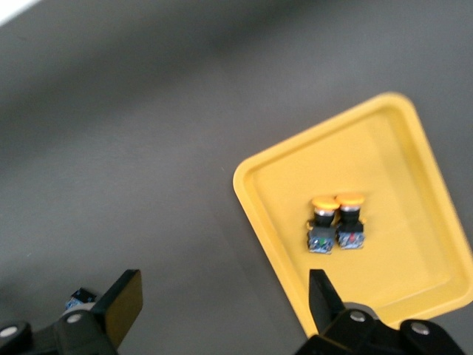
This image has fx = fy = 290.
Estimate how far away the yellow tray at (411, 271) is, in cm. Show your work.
Physical size ≈ 26.8 cm
Edge pixels: (269, 261), (446, 190)
Size in pixels = √((446 − 269)² + (261 − 190)²) = 191 px
Depth = focal length × physical size / size in pixels = 290 × 26.8 / 191 = 40.7 cm
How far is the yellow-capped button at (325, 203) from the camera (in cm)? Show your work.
Physical size ≈ 3.5 cm
Edge pixels: (312, 203), (338, 203)
Size in pixels = 338 − 312 = 26 px
Depth = focal length × physical size / size in pixels = 290 × 3.5 / 26 = 39.0 cm
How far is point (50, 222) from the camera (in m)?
0.475
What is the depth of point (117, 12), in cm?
40.9
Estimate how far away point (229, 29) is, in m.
0.402
